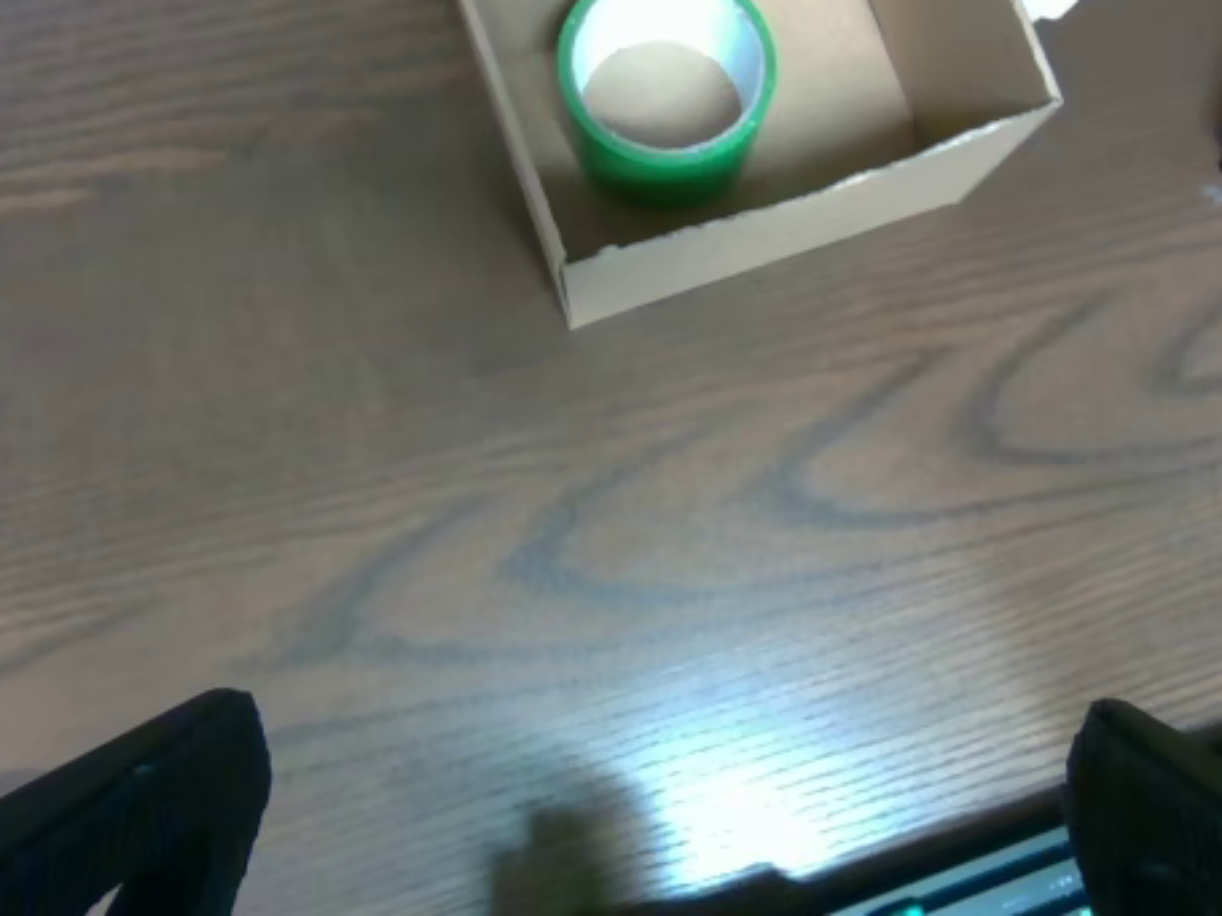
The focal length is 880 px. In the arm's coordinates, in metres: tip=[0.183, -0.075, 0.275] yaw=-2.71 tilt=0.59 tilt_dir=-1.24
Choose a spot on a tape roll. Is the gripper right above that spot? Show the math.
Tape roll: at (659, 1)
Going straight down, the gripper lands at: (613, 598)
Gap right in the picture ~ 0.015 m
Gap up in the picture ~ 0.257 m
Picture right, in the arm's axes = (cos(yaw), sin(yaw)) = (cos(-2.71), sin(-2.71)) = (-0.908, -0.418)
Picture up, in the arm's axes = (-sin(yaw), cos(yaw)) = (0.418, -0.908)
Move = gap right * picture right + gap up * picture up = 0.015 * (-0.908, -0.418) + 0.257 * (0.418, -0.908) = (0.094, -0.240) m
New position = tip + move = (0.183, -0.075) + (0.094, -0.240) = (0.277, -0.315) m
Length of the move = sqrt(0.094**2 + (-0.240)**2) = 0.258 m
Lined up (within 0.02 m)? 0.258 >= 0.02, so no
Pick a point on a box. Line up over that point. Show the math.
Box: at (914, 95)
Going straight down, the gripper lands at: (613, 598)
Gap right in the picture ~ 0.135 m
Gap up in the picture ~ 0.232 m
Picture right, in the arm's axes = (cos(yaw), sin(yaw)) = (cos(-2.71), sin(-2.71)) = (-0.908, -0.418)
Picture up, in the arm's axes = (-sin(yaw), cos(yaw)) = (0.418, -0.908)
Move = gap right * picture right + gap up * picture up = 0.135 * (-0.908, -0.418) + 0.232 * (0.418, -0.908) = (-0.026, -0.267) m
New position = tip + move = (0.183, -0.075) + (-0.026, -0.267) = (0.157, -0.342) m
Length of the move = sqrt((-0.026)**2 + (-0.267)**2) = 0.268 m
Lined up already (within 0.02 m)? 0.268 >= 0.02, so no
